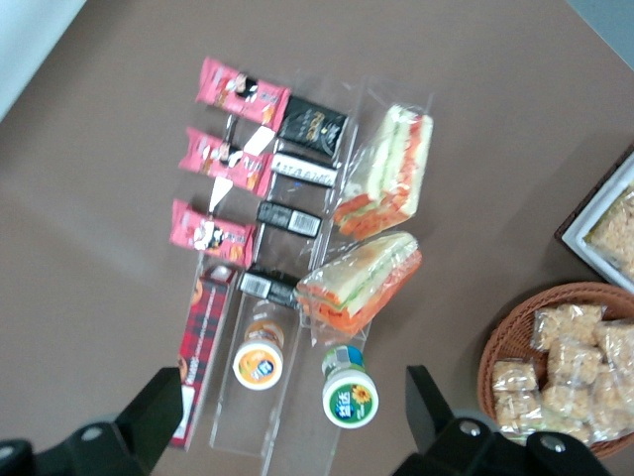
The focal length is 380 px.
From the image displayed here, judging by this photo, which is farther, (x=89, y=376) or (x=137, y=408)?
(x=89, y=376)

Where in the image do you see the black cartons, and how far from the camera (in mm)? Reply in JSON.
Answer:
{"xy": [311, 127], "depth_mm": 441}

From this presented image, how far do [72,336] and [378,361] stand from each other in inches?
19.22

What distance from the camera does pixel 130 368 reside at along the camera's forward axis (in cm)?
60.8

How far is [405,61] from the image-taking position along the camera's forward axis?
0.549 metres

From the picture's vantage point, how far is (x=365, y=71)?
1.804ft

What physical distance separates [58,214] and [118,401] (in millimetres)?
311

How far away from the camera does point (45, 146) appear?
1.820 feet

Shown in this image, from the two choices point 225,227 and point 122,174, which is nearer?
point 225,227

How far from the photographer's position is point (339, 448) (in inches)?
25.01

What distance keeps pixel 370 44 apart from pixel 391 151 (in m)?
0.268

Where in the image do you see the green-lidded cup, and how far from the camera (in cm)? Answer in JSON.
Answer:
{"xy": [350, 399], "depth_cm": 37.2}

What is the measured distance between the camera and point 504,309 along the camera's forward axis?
607 millimetres

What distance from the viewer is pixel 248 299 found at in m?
0.570

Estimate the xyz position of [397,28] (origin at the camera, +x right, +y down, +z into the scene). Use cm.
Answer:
(10.9, -30.1, 54.3)

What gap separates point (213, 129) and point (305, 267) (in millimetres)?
243

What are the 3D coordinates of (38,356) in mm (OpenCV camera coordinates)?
(-451, 188, 601)

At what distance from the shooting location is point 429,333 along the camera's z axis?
24.01 inches

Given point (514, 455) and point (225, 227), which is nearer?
point (514, 455)
